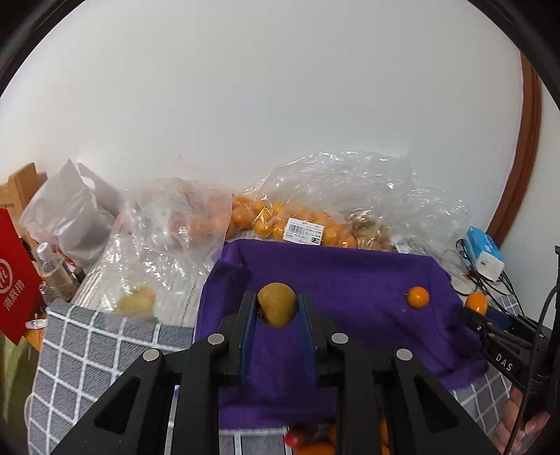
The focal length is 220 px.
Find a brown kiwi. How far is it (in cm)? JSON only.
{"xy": [277, 303], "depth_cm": 11.2}
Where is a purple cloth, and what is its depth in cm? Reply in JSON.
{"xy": [335, 280], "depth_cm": 28.0}
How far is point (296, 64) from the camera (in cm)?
26.3
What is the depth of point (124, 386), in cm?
4.4
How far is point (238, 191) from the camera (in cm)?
39.7
